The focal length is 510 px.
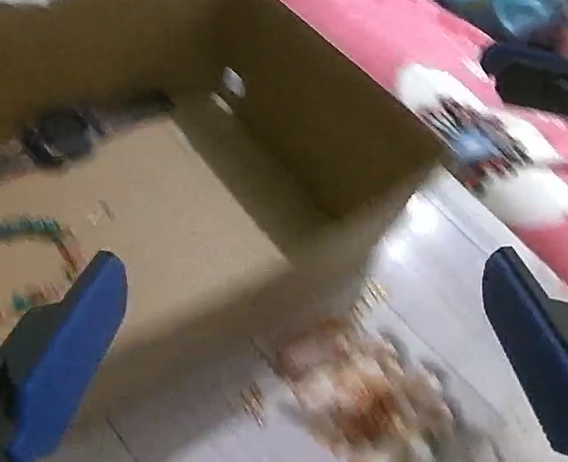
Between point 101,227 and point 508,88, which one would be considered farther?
point 101,227

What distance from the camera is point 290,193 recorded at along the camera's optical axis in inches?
15.32

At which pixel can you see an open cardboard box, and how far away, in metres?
(343, 135), 0.347 metres

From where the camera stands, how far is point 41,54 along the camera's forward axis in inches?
11.63

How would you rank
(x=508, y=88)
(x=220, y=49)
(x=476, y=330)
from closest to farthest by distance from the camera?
(x=508, y=88), (x=476, y=330), (x=220, y=49)

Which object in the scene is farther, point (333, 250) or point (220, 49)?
point (220, 49)

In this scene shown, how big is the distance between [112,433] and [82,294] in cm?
17.7

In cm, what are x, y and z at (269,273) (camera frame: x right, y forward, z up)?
(-0.6, 20.3, -1.7)

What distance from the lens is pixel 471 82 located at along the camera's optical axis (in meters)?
0.545

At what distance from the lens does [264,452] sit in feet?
0.867

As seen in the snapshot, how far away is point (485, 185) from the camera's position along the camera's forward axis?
1.484ft

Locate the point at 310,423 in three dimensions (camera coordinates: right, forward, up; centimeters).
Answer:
(1.4, 28.4, -11.5)

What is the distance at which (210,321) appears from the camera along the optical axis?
204 mm

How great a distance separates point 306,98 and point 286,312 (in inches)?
6.19

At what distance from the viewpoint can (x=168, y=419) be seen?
0.259 meters

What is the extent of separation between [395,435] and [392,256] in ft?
0.465

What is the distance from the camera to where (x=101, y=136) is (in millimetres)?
353

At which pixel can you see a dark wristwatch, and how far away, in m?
[60, 135], 0.328 m

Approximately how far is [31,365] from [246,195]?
0.979 feet
